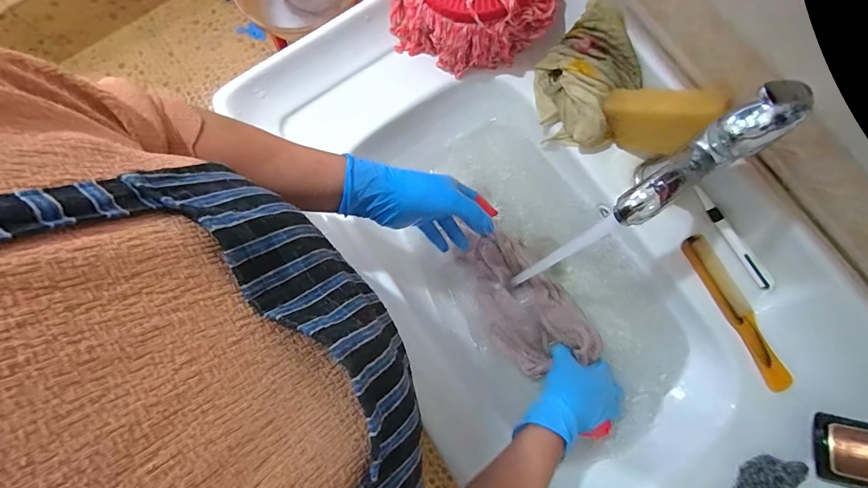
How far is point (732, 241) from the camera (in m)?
0.490
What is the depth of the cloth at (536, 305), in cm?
54.7
